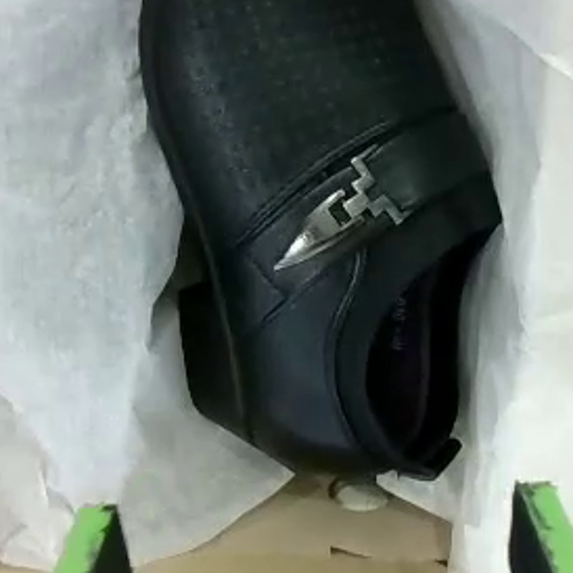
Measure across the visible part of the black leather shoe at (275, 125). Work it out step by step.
Actual span ≈ 9.4 cm
Edge pixels: (163, 142), (454, 99)
Span in the image = √((454 - 163)² + (142 - 99)²) = 294 px
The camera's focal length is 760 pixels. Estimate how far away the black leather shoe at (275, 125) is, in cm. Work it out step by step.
Depth = focal length · actual span / span in the image = 760 · 9.4 / 294 = 24.3 cm
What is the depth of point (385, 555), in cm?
30.5
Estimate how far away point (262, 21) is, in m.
0.221
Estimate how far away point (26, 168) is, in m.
0.221
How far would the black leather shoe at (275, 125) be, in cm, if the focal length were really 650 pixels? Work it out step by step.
Depth = focal length · actual span / span in the image = 650 · 9.4 / 294 = 20.8 cm
